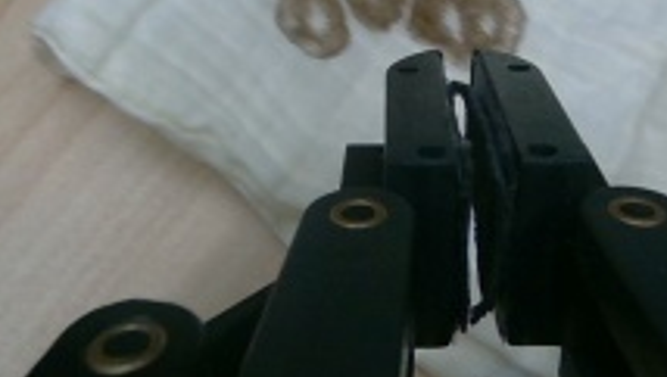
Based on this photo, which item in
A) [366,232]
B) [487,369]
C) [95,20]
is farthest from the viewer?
[95,20]

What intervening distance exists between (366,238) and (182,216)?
92 millimetres

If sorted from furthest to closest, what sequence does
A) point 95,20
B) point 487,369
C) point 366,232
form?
point 95,20 → point 487,369 → point 366,232

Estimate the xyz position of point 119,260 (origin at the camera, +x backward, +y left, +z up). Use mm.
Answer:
(-153, 45, -15)

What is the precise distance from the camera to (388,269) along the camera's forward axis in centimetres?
6.6

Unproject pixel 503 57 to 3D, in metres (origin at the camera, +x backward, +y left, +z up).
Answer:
(-0.107, -0.028, 0.021)

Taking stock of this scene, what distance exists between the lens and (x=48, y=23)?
6.65 inches

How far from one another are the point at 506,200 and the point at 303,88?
3.47 inches

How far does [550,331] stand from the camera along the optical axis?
0.083 m

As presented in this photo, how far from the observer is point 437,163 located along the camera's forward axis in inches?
3.16

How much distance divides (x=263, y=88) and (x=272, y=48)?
0.011m

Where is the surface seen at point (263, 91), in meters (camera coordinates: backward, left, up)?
(-0.162, 0.016, 0.023)

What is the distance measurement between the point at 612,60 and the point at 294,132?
0.080 metres

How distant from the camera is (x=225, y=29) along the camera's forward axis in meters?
0.166

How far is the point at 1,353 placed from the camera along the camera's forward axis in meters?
0.149

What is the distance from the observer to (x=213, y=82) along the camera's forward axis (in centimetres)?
16.3

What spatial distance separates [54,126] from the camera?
0.531 feet

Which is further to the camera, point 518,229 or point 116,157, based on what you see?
point 116,157

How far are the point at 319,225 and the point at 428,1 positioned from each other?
10.7 cm

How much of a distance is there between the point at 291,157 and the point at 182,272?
0.034m

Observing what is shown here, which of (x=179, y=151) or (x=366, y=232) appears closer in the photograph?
(x=366, y=232)

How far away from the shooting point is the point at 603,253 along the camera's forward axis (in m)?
0.067

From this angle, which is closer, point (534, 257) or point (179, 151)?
point (534, 257)
